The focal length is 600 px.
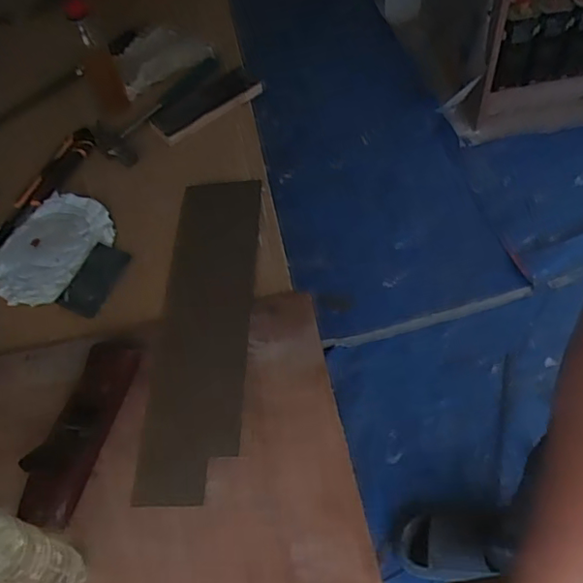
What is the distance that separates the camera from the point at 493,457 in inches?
47.43

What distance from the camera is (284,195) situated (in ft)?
5.28

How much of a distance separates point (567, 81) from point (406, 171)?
555 mm

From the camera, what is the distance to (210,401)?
66.0 cm

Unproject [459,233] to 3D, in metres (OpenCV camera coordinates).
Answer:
(0.427, -0.146, 1.525)

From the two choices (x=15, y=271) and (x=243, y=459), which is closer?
(x=243, y=459)

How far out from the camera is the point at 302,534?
1.832 ft

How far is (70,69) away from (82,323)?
434mm

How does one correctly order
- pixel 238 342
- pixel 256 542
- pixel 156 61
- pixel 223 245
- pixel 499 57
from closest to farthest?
pixel 256 542 < pixel 238 342 < pixel 223 245 < pixel 156 61 < pixel 499 57

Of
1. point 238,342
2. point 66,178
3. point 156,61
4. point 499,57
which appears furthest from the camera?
point 499,57

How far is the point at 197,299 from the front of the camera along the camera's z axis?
0.74 metres

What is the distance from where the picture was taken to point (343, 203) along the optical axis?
5.126 feet

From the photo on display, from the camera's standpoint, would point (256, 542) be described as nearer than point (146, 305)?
Yes

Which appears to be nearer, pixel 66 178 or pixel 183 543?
pixel 183 543

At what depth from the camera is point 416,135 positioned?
5.323 feet

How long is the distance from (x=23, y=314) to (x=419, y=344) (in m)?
0.88

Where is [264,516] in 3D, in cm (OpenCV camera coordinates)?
(-2.5, 21.5, 57.2)

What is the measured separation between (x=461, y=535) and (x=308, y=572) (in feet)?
2.11

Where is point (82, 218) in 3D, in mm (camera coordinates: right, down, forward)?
(-286, -100, 824)

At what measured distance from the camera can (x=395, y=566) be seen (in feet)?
3.63

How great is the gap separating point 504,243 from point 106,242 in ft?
3.45

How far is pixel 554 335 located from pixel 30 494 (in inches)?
44.21

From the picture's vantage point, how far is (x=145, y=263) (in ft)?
2.54
